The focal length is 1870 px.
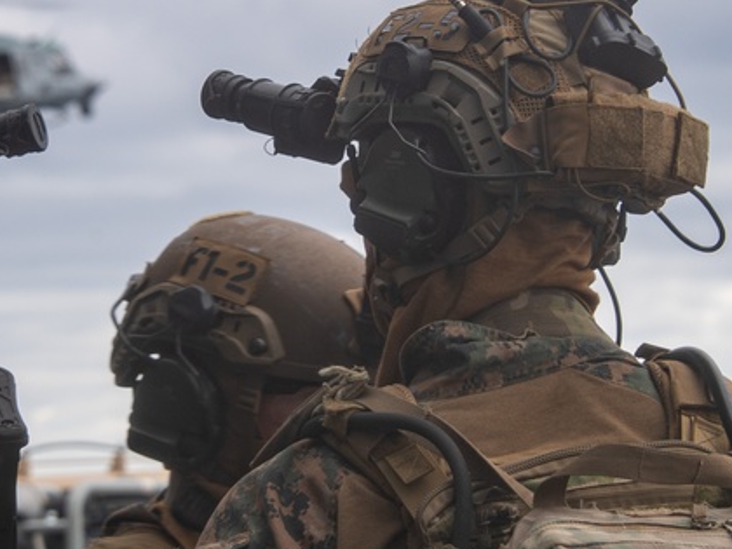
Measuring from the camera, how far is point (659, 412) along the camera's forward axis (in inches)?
125

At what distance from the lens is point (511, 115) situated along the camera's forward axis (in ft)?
11.2

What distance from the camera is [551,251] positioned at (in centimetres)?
345

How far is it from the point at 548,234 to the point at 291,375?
1.40 m

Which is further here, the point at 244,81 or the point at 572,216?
the point at 244,81

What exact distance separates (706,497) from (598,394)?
0.30 m

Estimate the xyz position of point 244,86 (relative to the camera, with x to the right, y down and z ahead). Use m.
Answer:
(-0.26, -0.41, 4.07)

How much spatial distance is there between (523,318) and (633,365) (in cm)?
22

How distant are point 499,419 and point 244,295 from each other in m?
1.68

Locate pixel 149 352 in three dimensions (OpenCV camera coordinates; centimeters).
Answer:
(-56, 20, 479)

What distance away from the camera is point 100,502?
386 inches

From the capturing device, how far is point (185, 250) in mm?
4920

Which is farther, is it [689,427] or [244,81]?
[244,81]

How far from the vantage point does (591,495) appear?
113 inches

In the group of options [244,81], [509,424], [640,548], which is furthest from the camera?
[244,81]

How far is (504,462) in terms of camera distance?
9.96ft

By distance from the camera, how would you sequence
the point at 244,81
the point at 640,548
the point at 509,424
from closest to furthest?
the point at 640,548
the point at 509,424
the point at 244,81

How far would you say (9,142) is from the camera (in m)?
3.64

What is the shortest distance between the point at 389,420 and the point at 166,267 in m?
2.01

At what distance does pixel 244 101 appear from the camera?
4052mm

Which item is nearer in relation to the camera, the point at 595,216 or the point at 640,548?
the point at 640,548

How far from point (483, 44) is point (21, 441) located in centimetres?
116

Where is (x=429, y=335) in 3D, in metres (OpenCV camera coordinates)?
(0.11, 0.11, 3.31)
